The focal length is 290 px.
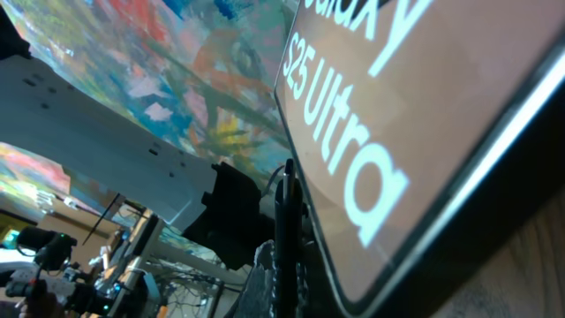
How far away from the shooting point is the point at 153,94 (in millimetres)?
1108

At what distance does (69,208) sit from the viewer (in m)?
2.629

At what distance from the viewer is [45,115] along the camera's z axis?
0.221 m

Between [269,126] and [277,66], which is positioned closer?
[277,66]

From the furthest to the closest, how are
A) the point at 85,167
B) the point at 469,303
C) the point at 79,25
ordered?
the point at 79,25, the point at 85,167, the point at 469,303

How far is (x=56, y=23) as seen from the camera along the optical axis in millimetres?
943

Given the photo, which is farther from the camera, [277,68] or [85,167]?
[277,68]

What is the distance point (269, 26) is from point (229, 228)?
2.063ft

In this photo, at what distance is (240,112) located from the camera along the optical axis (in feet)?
3.536

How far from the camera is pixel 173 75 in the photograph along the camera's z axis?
1.002 meters

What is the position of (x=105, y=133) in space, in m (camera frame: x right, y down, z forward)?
(-0.149, -0.020, 0.243)

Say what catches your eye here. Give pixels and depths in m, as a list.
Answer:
- white beam (107, 151): 0.242 m

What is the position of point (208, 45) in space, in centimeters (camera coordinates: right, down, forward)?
(-21.4, -33.9, 86.1)

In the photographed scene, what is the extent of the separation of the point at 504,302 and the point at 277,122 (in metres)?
0.922

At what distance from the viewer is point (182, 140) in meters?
1.321

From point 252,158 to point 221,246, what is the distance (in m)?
1.022

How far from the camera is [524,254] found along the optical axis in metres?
0.193

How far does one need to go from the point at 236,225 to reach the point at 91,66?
1.098 metres
